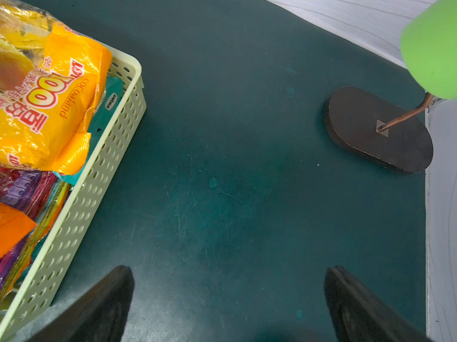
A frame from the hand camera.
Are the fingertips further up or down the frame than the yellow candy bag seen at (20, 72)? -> down
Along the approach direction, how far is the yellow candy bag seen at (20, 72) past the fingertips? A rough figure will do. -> approx. 5in
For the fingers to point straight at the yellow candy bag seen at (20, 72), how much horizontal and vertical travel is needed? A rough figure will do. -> left 8in and up 3in
